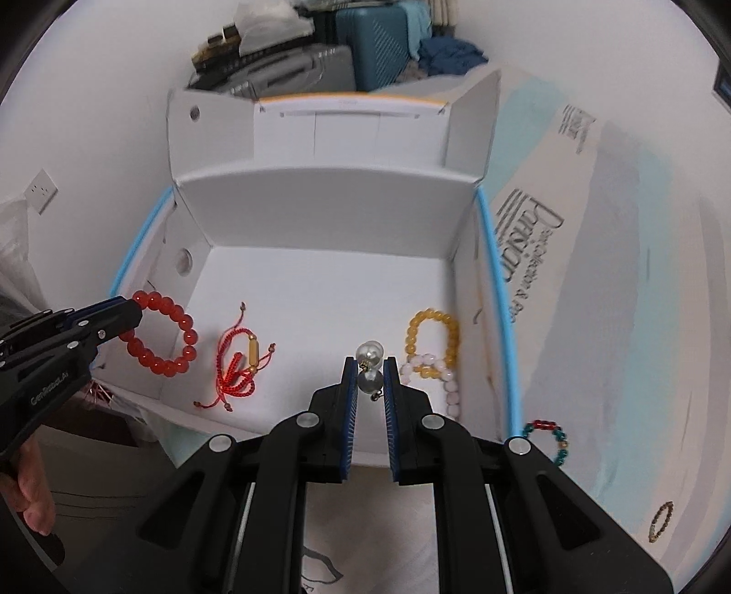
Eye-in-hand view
i need the depth for the point at (426, 248)
Tell me briefly.
Close to 0.324 metres.
Estimate how far from the lens the point at (231, 172) is. Answer in a sentence.
I'd estimate 0.247 metres.
Tell me the distance from the viewpoint to the point at (236, 219). Answer in a sentence.
The depth is 0.304 metres.
